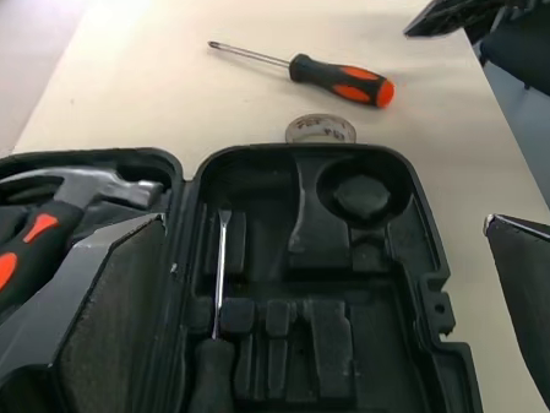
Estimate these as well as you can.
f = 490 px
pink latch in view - no
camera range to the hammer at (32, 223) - 288 millimetres
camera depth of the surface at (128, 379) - 80 millimetres
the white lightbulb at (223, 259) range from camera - no white lightbulb in this image
